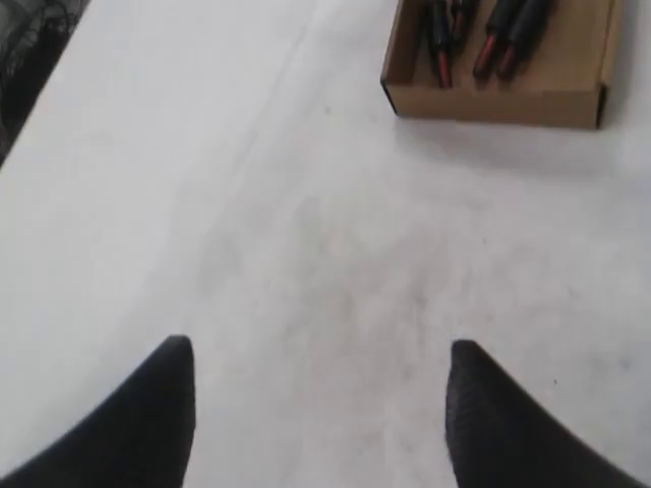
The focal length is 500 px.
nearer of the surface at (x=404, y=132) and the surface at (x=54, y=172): The surface at (x=404, y=132).
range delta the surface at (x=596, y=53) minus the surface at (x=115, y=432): 8.8 inches.
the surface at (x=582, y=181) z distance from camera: 11.0 inches.
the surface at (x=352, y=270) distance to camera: 12.9 inches.
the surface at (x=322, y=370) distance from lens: 12.5 inches.
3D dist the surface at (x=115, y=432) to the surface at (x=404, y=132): 11.2 inches.
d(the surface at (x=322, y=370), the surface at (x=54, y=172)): 13.9 inches.
